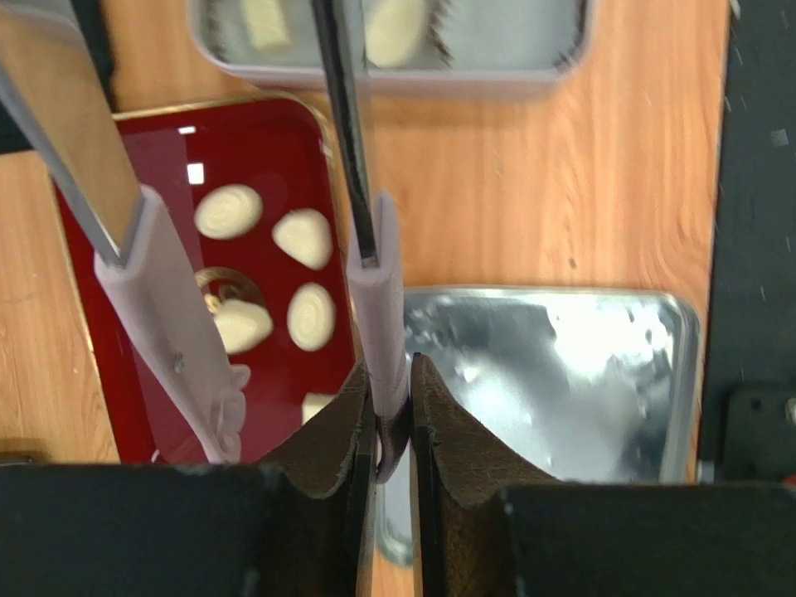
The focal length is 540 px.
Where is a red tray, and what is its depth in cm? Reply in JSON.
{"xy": [254, 139], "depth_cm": 30.6}
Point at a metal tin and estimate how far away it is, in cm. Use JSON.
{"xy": [568, 363], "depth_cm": 31.8}
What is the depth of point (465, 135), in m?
0.298
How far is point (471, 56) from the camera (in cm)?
27.1
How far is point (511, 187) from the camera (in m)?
0.301
